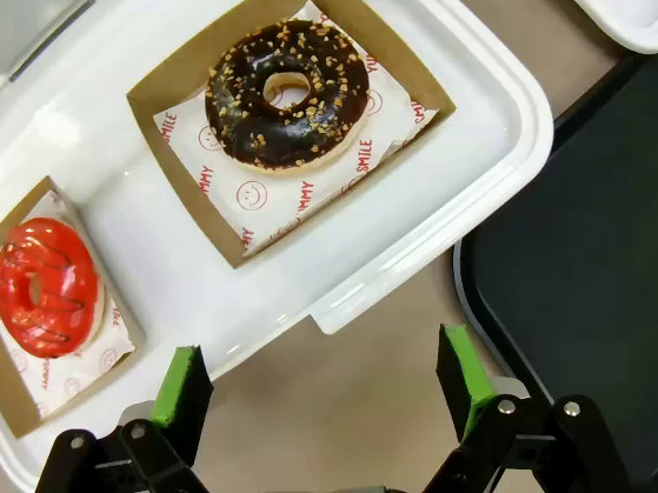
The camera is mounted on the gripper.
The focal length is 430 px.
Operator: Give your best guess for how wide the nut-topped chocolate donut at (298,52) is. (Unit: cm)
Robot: 9 centimetres
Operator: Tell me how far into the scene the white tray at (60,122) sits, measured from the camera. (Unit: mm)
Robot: 288 millimetres
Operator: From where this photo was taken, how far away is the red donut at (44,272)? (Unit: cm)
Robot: 23 centimetres
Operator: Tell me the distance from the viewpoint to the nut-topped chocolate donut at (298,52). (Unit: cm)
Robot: 22 centimetres
